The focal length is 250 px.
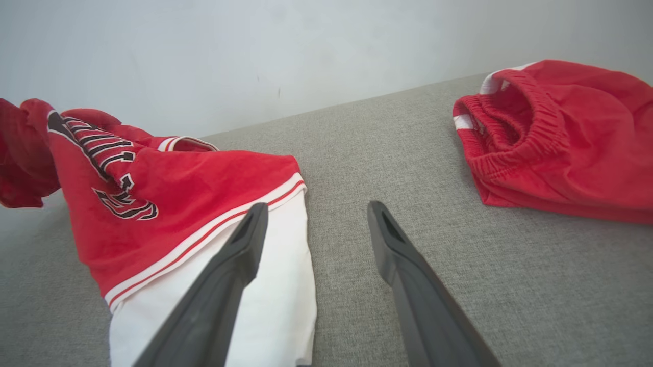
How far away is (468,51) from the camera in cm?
44.5

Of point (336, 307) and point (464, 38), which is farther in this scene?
point (464, 38)

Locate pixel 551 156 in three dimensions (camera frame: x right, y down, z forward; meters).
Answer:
(0.124, -0.014, 0.132)

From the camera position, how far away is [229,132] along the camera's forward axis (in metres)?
0.393

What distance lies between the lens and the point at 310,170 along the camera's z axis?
0.237 metres

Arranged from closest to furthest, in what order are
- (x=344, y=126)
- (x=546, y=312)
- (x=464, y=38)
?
(x=546, y=312)
(x=344, y=126)
(x=464, y=38)

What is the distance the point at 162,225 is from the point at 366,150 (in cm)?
18.8

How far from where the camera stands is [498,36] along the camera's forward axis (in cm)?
42.8

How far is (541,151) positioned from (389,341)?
0.129 m

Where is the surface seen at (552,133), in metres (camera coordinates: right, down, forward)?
(0.123, -0.027, 0.131)

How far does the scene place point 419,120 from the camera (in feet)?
0.863

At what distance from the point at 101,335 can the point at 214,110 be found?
448 millimetres

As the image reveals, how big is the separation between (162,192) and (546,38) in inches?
24.95

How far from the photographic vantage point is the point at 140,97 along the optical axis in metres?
0.507

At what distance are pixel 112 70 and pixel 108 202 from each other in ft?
1.415

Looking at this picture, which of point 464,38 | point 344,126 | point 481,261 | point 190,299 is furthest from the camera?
point 464,38

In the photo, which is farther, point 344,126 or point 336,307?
point 344,126

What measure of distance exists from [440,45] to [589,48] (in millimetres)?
282

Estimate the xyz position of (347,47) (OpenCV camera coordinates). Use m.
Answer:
(0.040, -0.246, 0.449)

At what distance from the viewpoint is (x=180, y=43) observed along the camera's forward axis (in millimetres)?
445

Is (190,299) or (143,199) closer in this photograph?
(190,299)

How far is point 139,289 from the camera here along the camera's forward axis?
6.58 inches

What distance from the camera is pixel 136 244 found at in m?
0.194
